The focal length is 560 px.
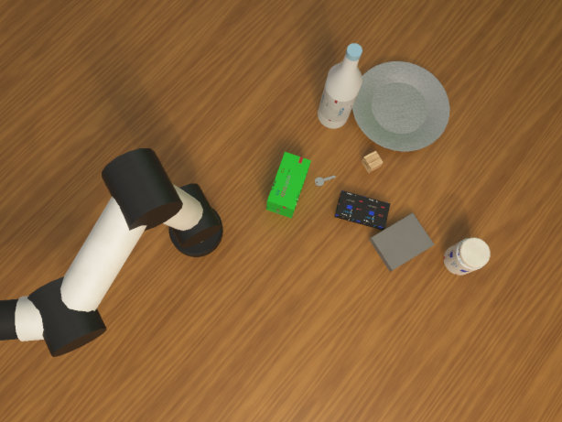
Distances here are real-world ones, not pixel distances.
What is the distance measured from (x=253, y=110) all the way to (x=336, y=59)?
0.254 m

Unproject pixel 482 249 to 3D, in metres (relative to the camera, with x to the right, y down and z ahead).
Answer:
(0.432, 0.082, 1.202)

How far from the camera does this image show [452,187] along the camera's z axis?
1.349 metres

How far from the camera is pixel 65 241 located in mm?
1267

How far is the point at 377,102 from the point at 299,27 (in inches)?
11.24

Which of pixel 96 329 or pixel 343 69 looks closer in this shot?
pixel 96 329

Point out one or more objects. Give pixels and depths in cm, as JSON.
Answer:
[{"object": "bottle", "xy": [340, 89], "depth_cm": 118.3}, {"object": "plate", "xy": [401, 106], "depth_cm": 139.2}, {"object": "cube", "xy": [372, 161], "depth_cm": 131.9}, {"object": "box", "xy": [401, 242], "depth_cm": 128.1}]

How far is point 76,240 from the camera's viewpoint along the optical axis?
1.269 meters

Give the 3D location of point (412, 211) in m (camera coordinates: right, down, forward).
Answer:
(0.312, 0.002, 1.328)

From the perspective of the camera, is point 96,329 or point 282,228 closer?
point 96,329

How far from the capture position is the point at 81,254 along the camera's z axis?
865 millimetres

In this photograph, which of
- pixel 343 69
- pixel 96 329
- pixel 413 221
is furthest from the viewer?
pixel 413 221

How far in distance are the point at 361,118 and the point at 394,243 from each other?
0.320 metres

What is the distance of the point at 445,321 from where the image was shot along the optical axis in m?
1.266

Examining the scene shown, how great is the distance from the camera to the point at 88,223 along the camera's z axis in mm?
1280

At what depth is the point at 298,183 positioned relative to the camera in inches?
49.07

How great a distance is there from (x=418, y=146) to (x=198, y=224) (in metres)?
0.589

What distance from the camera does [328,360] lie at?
1.232 m
